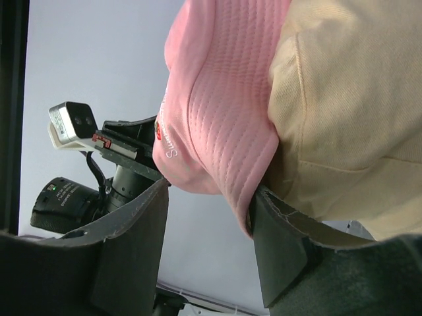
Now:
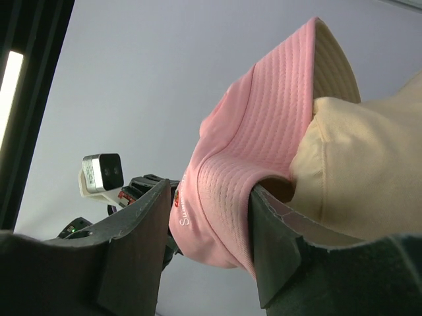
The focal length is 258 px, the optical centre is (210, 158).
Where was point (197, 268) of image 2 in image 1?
[206, 235]
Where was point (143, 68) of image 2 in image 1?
[116, 43]
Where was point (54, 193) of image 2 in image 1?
hidden
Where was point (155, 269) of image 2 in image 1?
on the gripper
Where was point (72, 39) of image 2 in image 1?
[37, 23]
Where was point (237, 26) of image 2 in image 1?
out of view
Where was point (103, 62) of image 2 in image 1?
[74, 43]
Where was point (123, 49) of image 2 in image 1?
[92, 25]
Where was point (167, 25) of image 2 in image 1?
out of view
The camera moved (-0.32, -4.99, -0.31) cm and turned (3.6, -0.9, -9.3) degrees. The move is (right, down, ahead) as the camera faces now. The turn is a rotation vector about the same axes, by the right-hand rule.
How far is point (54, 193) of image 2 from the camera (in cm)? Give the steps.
Same point in image 1: hidden, so can't triangulate
Depth by eye ≈ 77.4 cm
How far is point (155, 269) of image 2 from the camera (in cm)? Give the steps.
Same point in image 1: it moves with the camera, so can't triangulate
Depth by eye ≈ 10.6 cm
